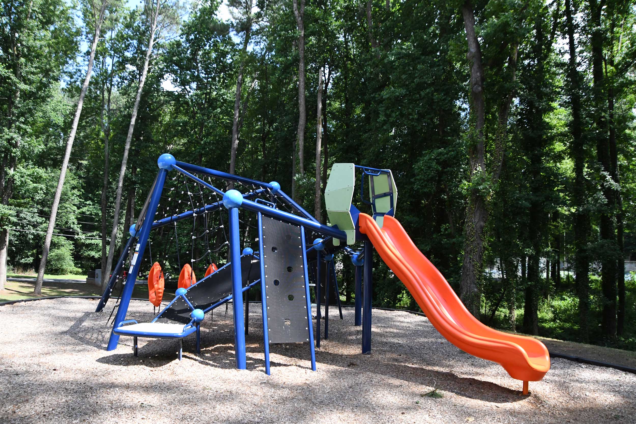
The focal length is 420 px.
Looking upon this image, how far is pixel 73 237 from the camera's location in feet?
103

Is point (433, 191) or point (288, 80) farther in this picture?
point (288, 80)

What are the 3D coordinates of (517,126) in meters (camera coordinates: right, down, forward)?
(6.92, -2.98, 14.52)

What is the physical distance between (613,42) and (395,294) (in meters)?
12.1

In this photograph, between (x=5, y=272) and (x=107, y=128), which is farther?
(x=107, y=128)

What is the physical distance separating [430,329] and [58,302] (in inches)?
363

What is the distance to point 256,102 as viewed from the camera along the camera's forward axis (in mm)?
22141

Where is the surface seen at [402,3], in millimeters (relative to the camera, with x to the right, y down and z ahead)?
(3166, -7766, 15648)

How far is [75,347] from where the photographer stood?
19.1 ft

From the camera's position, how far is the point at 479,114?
1072 centimetres

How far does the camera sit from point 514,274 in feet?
47.0

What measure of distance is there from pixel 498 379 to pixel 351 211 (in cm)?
286

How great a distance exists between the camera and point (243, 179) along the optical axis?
7.24 meters

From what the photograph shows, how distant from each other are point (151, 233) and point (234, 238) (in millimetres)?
18598

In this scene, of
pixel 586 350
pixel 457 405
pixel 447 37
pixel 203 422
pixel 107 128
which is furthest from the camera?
pixel 107 128

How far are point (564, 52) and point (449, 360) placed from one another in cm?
1361

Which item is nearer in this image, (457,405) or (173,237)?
(457,405)

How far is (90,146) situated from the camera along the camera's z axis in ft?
86.1

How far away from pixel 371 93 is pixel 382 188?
37.8 feet

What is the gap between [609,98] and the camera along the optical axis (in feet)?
46.0

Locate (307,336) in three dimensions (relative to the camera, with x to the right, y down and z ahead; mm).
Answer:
(-135, 1582, 5344)

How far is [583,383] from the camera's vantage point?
16.7ft

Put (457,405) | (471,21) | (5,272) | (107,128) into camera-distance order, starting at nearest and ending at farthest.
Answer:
(457,405), (471,21), (5,272), (107,128)
